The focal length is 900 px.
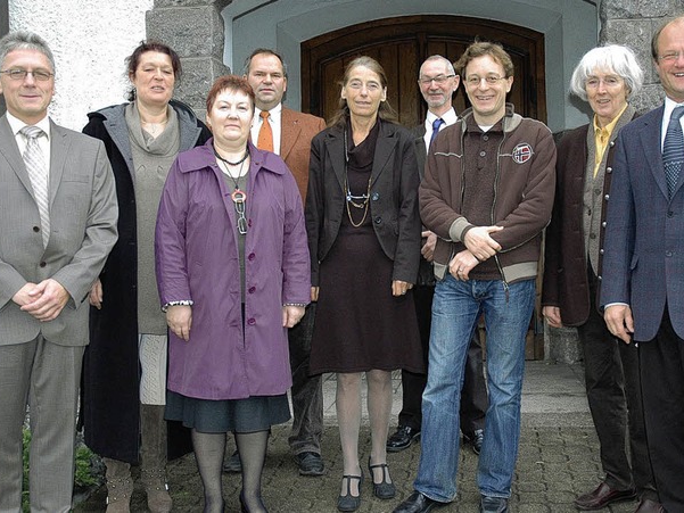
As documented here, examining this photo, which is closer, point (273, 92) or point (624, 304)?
point (624, 304)

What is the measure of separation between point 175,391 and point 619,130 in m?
2.14

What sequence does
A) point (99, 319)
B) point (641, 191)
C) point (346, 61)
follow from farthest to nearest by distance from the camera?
point (346, 61) → point (99, 319) → point (641, 191)

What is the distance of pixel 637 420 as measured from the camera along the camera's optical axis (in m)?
3.81

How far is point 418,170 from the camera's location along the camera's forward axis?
4119mm

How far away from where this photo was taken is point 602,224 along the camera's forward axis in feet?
12.4

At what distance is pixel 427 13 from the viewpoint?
25.2 ft

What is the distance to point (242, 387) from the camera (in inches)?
142

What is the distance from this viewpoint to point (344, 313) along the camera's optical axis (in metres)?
4.03

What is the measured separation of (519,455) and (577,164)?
168cm

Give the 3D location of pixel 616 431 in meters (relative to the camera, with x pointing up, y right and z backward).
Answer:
(-0.77, 1.21, -3.94)

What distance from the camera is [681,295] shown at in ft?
10.4

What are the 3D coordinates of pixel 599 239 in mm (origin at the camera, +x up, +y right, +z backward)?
(73, 1096, -3812)

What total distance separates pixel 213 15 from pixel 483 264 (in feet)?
9.42

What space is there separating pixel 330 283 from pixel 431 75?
143 centimetres

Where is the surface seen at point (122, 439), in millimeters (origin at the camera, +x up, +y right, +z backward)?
(-803, -963, -3933)

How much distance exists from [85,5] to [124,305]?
2707 mm

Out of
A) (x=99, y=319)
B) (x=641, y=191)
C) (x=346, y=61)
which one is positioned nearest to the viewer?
(x=641, y=191)

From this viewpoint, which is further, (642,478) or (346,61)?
(346,61)

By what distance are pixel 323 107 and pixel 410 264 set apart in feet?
13.5

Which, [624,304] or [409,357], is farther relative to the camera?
[409,357]

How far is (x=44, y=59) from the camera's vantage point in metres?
3.51

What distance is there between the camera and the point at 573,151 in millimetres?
3957
